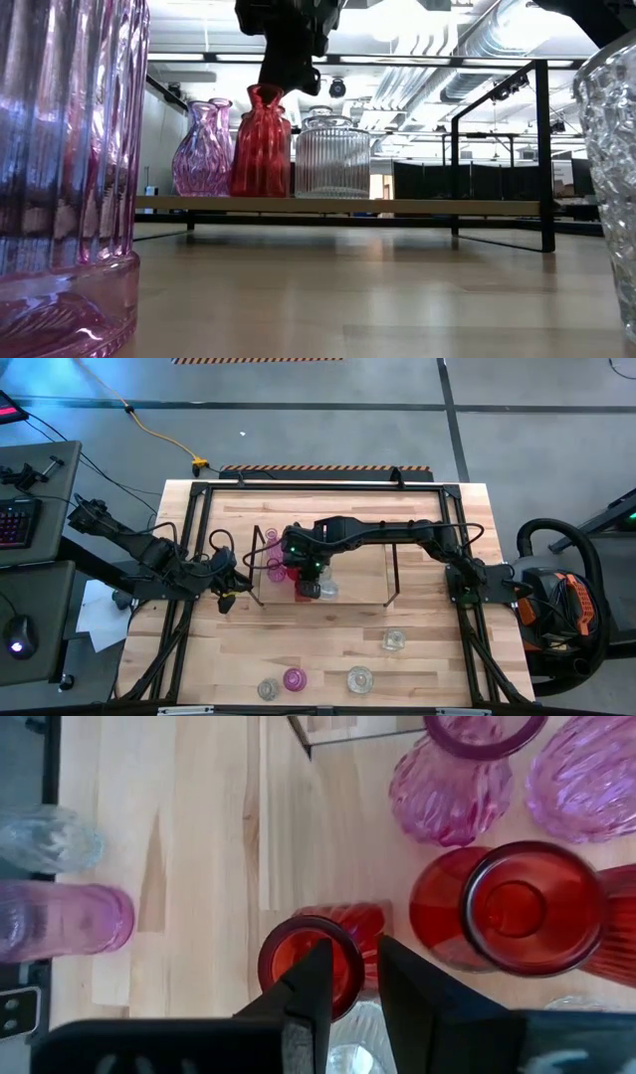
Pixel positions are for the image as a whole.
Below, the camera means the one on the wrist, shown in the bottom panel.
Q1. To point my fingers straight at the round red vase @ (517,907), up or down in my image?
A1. Up

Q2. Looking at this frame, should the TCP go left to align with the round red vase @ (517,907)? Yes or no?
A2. No

